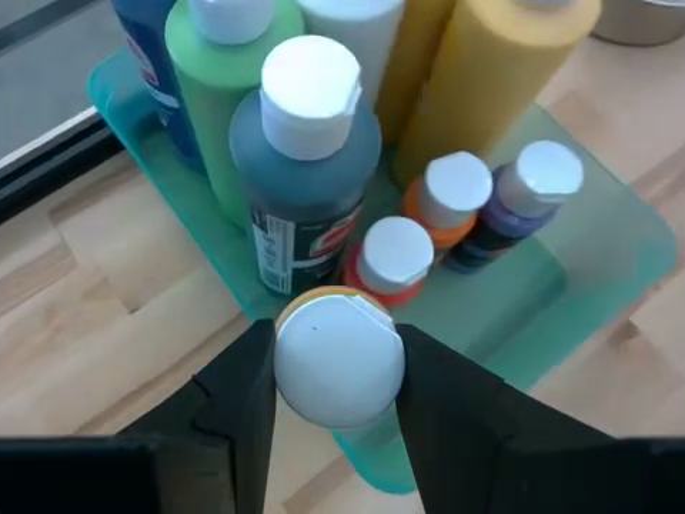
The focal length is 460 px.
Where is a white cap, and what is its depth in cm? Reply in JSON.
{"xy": [310, 69], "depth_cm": 12.2}
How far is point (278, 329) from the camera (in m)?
0.10
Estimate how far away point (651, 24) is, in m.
0.31
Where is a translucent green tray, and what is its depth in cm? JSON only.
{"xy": [517, 313], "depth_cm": 27.0}
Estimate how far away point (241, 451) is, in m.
0.07
